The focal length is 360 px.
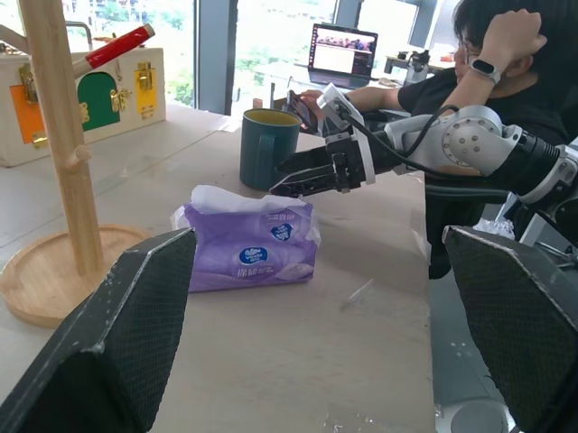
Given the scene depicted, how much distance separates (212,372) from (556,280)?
8.55 inches

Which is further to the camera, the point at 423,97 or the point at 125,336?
the point at 423,97

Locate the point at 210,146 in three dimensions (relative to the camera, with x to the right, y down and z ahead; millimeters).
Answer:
(-126, -112, 577)

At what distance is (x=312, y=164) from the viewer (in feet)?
1.332

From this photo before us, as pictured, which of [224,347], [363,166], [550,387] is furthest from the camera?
[363,166]

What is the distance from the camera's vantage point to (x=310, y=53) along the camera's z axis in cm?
140.4

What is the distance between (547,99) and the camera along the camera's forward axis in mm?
788

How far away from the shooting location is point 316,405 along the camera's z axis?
22.5cm

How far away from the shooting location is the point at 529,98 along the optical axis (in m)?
0.797

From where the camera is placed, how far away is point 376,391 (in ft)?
0.784

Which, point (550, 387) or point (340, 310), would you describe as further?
point (340, 310)

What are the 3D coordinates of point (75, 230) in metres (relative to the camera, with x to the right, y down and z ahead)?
(-0.156, 0.010, 0.259)

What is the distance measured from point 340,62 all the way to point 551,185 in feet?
4.069

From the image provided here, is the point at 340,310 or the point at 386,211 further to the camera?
the point at 386,211

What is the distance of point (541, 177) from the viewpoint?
0.336m

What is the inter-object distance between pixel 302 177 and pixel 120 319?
0.343 metres

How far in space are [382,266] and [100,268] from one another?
257 millimetres

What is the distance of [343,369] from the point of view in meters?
0.251

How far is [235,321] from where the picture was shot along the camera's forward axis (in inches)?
10.80

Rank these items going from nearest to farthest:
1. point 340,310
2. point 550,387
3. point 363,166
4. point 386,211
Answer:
point 550,387 → point 340,310 → point 363,166 → point 386,211

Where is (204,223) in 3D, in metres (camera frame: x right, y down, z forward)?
(-0.070, 0.006, 0.298)

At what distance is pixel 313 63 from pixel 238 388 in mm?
1400

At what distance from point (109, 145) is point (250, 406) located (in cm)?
44.2
